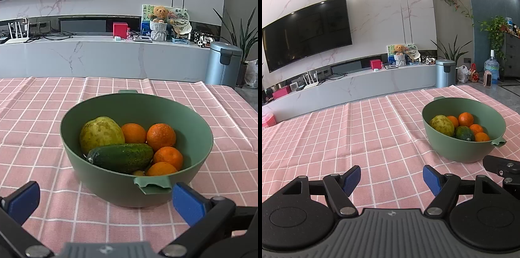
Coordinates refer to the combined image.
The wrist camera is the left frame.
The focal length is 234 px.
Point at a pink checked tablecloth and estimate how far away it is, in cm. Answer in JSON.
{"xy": [2, 122], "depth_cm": 45.0}
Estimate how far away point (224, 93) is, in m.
0.605
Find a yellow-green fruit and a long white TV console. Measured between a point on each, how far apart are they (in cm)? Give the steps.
Yellow-green fruit: pixel (101, 134), depth ≈ 30.9 cm
Long white TV console: pixel (64, 56), depth ≈ 176.1 cm
Gap in the image plane ≈ 67.0 cm
Depth gap = 176.1 − 30.9 = 145.2 cm
Total distance = √(gap in the image plane² + depth gap²) = √(67.0² + 145.2²) = 159.9 cm
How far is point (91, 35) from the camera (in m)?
1.919
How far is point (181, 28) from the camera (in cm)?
176.2
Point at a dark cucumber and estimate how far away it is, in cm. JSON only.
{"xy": [122, 157], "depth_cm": 25.1}
